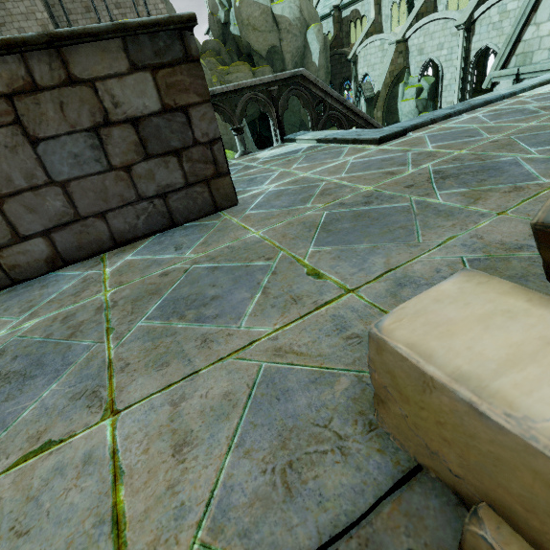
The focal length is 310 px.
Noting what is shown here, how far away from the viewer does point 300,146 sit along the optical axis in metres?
5.88

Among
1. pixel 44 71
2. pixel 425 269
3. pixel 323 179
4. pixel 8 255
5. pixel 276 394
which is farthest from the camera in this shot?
pixel 323 179

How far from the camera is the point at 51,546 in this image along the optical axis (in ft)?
2.75

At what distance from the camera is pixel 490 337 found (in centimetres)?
61

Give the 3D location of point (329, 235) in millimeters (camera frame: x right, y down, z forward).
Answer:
(390, -284, 2219)

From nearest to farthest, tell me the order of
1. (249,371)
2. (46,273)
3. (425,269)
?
1. (249,371)
2. (425,269)
3. (46,273)

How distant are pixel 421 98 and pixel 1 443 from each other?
33.3 m

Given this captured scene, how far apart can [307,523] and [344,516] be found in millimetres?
96

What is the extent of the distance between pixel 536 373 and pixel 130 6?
121 feet

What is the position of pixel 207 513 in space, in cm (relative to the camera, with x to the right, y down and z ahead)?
(-19, 66, 83)

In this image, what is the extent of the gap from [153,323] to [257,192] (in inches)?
93.2

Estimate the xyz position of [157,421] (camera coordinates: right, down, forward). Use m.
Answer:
(-0.44, 0.55, 1.13)

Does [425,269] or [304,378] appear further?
[425,269]

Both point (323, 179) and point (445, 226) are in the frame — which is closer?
point (445, 226)

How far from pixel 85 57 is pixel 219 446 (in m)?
2.88

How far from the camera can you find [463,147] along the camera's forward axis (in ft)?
11.4

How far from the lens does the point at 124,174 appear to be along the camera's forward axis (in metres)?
2.74

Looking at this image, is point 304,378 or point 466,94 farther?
point 466,94

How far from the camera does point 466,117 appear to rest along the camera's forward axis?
492 cm

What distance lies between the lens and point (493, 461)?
1.70 feet

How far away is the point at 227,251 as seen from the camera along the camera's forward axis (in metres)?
2.34

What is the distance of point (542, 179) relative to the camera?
228 cm

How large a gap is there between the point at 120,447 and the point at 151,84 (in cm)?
274
